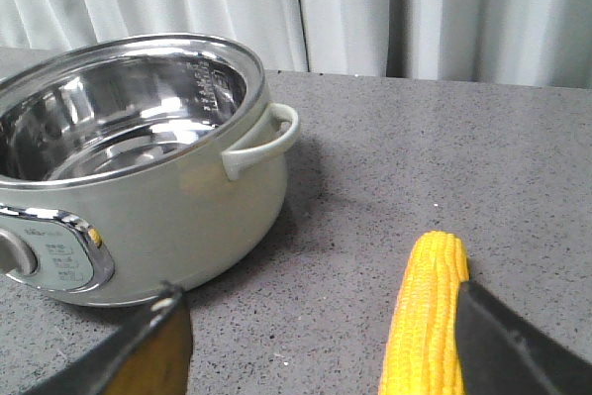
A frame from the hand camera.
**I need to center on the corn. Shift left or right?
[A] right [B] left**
A

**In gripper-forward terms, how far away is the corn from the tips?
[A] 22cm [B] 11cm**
B

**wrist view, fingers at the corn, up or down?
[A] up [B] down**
B

